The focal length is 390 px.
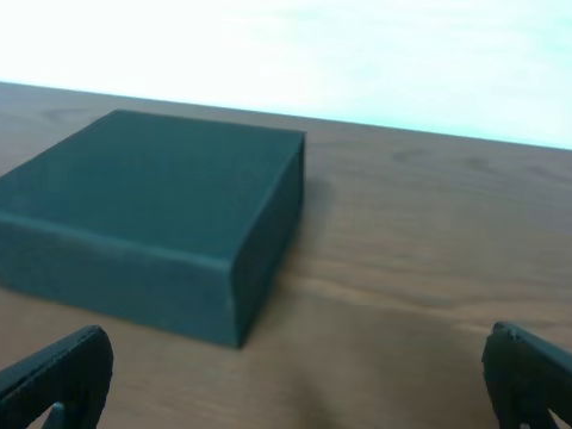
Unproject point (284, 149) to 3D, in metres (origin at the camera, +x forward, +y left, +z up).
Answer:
(0.322, 0.001, 0.054)

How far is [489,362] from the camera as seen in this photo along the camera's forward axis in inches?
3.66

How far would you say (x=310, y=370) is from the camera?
0.828 feet

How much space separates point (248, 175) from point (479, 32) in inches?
14.58

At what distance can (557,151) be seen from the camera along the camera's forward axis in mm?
503

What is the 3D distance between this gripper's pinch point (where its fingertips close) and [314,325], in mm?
192

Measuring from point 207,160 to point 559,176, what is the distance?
415mm

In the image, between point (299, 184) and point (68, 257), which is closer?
point (68, 257)

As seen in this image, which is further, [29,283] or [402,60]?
[402,60]

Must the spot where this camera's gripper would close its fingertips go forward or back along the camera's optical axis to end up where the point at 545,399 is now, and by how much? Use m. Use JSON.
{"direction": "back", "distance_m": 0.023}

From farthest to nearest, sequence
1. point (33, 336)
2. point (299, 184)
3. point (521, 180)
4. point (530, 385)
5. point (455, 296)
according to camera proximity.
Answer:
point (521, 180) > point (299, 184) > point (455, 296) > point (33, 336) > point (530, 385)

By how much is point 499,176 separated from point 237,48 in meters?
0.398

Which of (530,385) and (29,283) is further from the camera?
(29,283)

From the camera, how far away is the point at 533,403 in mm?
76

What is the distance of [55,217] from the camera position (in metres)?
0.250

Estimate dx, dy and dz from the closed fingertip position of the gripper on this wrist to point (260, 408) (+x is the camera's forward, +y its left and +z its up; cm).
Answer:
(13.7, 1.7, -8.2)

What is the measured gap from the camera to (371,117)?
564mm

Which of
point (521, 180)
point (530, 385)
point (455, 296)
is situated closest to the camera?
point (530, 385)

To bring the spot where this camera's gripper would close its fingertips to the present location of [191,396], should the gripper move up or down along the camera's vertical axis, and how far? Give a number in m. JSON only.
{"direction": "down", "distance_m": 0.077}

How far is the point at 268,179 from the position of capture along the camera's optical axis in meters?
0.286

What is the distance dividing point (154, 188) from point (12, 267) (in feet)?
0.391

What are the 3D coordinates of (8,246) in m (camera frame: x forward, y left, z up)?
(0.268, 0.190, -0.022)

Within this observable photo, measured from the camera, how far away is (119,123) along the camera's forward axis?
0.365m

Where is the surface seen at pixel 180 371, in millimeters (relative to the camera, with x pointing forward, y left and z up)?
(251, 68, -101)

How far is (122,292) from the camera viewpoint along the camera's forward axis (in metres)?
0.260

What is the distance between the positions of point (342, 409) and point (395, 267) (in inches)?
5.29

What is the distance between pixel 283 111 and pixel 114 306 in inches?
16.29
